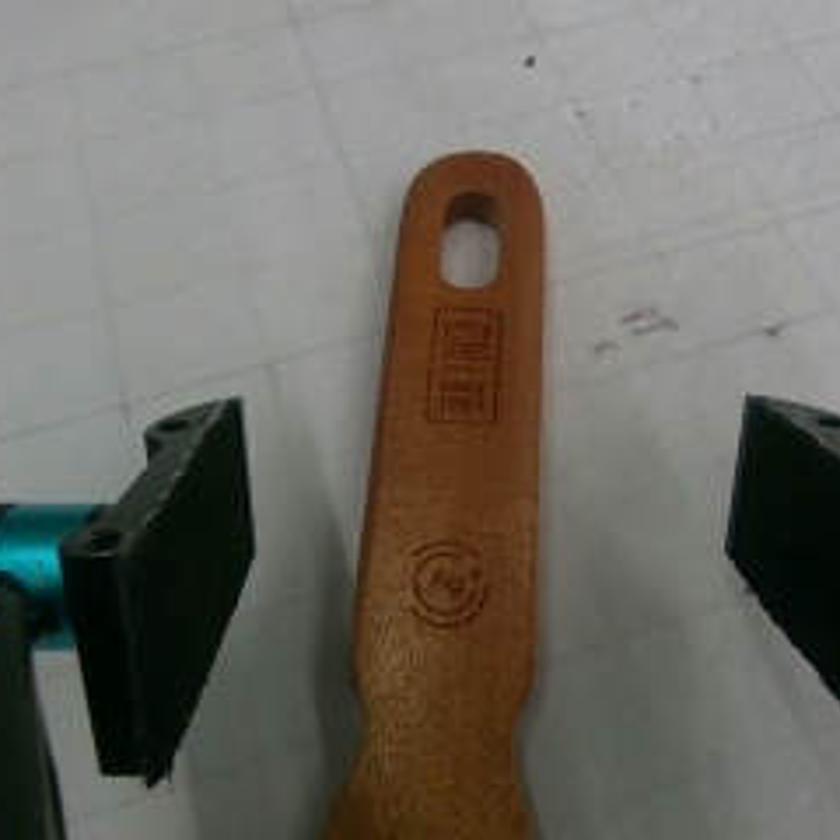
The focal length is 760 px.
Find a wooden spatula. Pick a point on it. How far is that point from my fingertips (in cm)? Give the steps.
Where the fingertips would meet: pixel (472, 463), depth ≈ 11.2 cm
Wooden spatula: pixel (449, 523), depth ≈ 10.5 cm
Ahead = object depth − fingertip depth = 10.5 − 11.2 = -0.7 cm
Right of the fingertips ≈ -0.4 cm
Down from the fingertips ≈ 0.8 cm
Straight-line distance = √(ahead² + right² + down²) = √((-0.7)² + (-0.4)² + 0.8²) = 1.1 cm
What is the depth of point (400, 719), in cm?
9.6
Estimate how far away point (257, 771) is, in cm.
10.2
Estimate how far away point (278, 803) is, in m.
0.100
